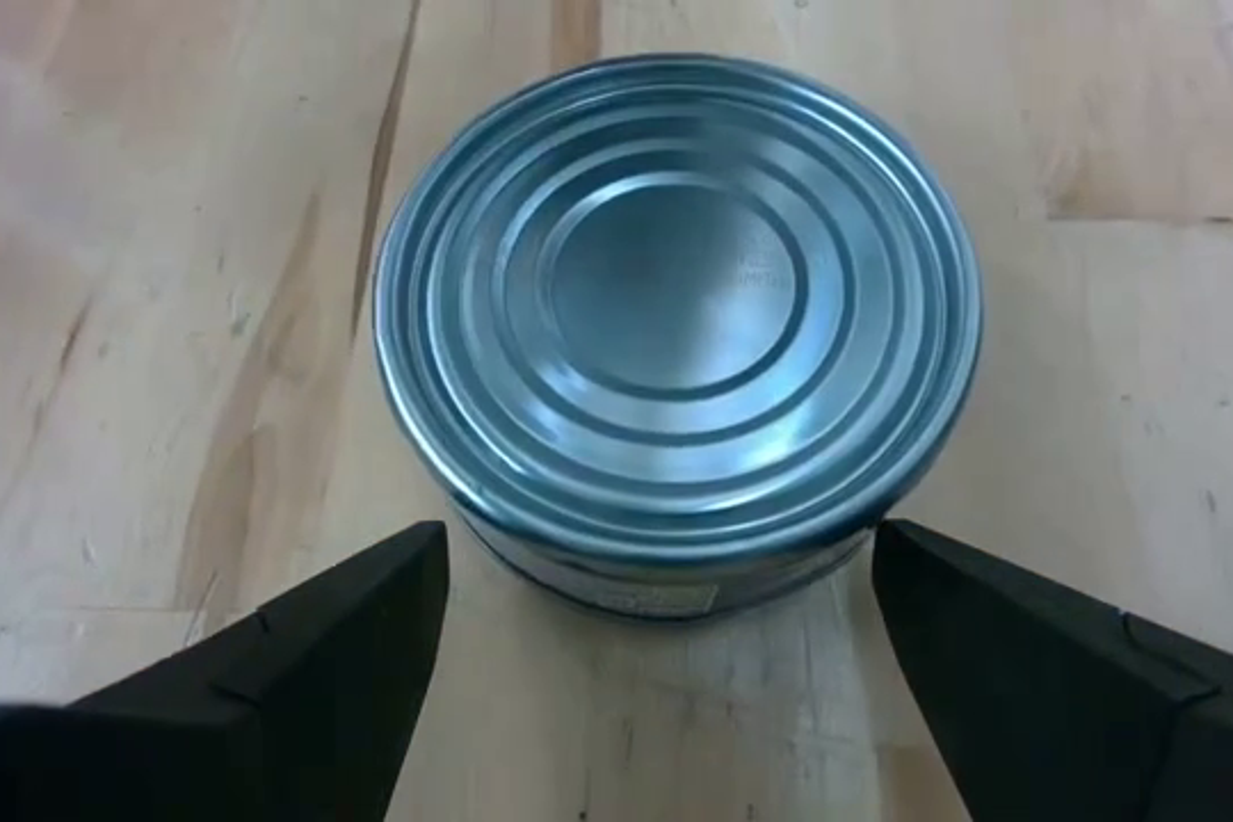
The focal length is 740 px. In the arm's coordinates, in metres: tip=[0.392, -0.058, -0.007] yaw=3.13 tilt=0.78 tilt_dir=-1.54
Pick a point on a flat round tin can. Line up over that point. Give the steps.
Flat round tin can: at (677, 343)
Going straight down, the gripper lands at: (666, 546)
Gap right in the image ≈ 0.002 m
Gap up in the image ≈ 0.020 m
Image right, in the arm's axes = (cos(yaw), sin(yaw)) = (cos(3.13), sin(3.13)) = (-1.000, 0.012)
Image up, in the arm's axes = (-sin(yaw), cos(yaw)) = (-0.012, -1.000)
Move = gap right × image right + gap up × image up = 0.002 × (-1.000, 0.012) + 0.020 × (-0.012, -1.000) = (-0.002, -0.020) m
Target = tip + move = (0.392, -0.058) + (-0.002, -0.020) = (0.390, -0.078) m
Distance to move = √((-0.002)² + (-0.020)²) = 0.02010 m
Lined up to begin with (within 0.02 m)? 0.02010 ≥ 0.02, so no
